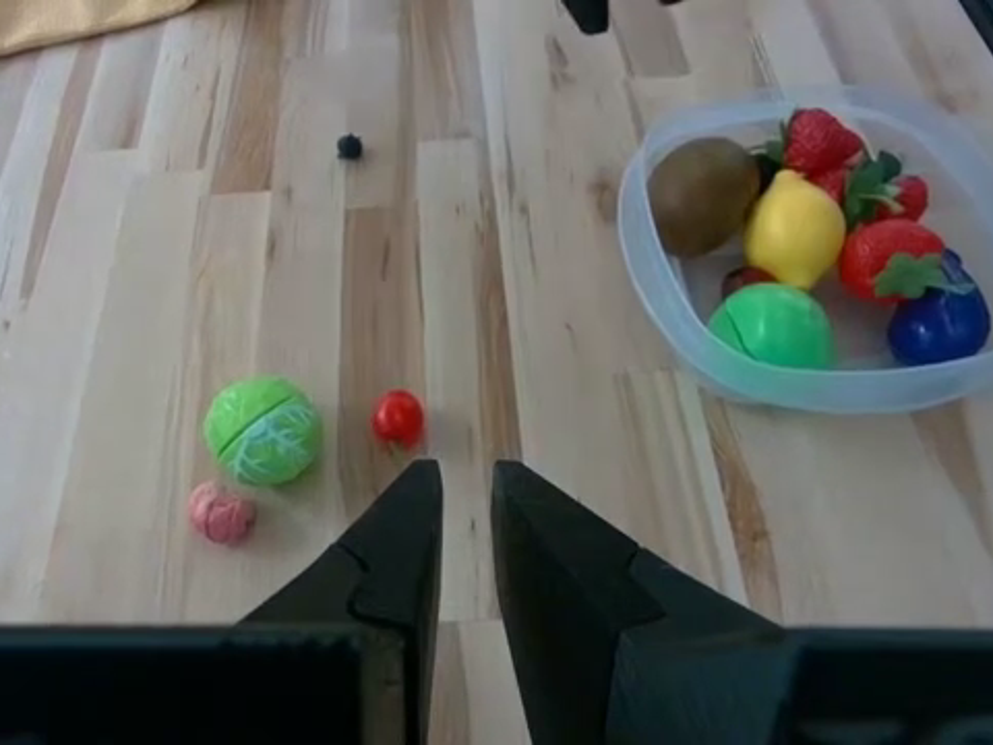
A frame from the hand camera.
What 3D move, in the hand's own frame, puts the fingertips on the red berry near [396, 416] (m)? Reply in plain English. Using the gripper's own axes, the move from the fingertips to the red berry near [396, 416] is 0.020m left, 0.063m down and 0.180m forward.
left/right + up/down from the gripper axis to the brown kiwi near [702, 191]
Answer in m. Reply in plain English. The sideways and vertical offset from the gripper's axis to the brown kiwi near [702, 191] is 0.123m right and 0.031m up.
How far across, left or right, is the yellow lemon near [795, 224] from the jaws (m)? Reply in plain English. Measured sideways from the fingers, the position of the yellow lemon near [795, 224] is 0.163m right.
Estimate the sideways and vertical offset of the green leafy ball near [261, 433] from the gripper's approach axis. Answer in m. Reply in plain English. The in-plane displacement from the gripper axis to the green leafy ball near [261, 433] amounts to 0.075m left and 0.061m down.
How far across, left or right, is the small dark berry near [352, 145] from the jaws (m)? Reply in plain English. Measured sideways from the fingers, the position of the small dark berry near [352, 145] is 0.049m left.
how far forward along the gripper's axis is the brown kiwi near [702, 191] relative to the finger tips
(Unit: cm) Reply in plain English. The brown kiwi near [702, 191] lies ahead of the gripper tips, along the gripper axis, by 22.9cm.
